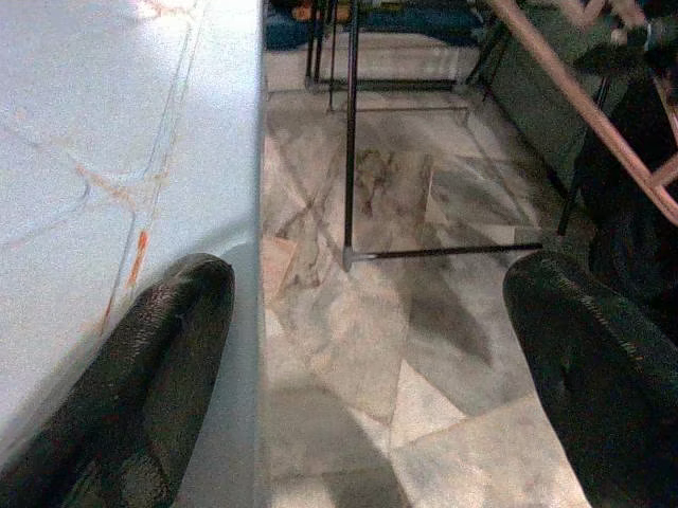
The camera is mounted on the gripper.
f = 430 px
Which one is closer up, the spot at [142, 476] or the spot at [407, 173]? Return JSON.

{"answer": "spot at [142, 476]"}

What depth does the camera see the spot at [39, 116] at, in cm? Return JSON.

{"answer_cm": 14.7}

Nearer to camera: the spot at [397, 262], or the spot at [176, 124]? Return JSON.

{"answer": "spot at [176, 124]"}

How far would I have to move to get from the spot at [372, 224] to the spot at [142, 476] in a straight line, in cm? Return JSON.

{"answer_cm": 107.5}

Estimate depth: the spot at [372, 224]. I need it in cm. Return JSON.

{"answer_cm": 112.7}

